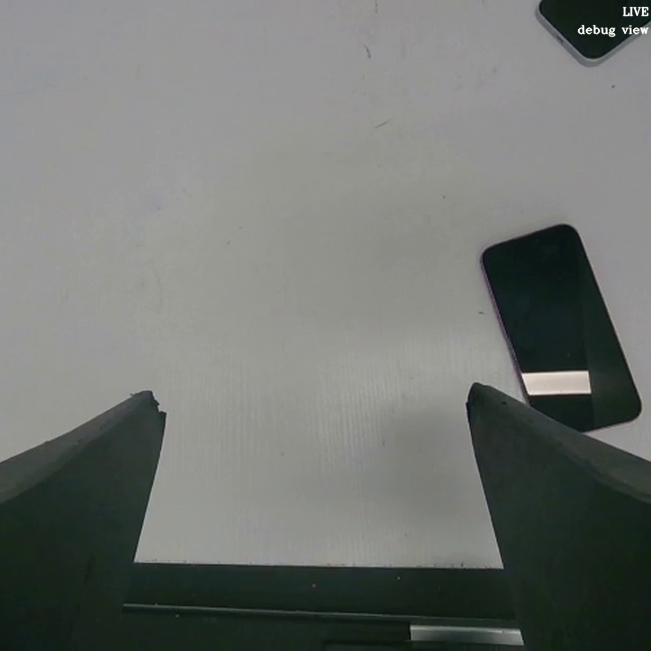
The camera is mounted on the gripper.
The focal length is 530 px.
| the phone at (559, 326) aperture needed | 0.072 metres |
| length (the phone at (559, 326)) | 0.145 metres |
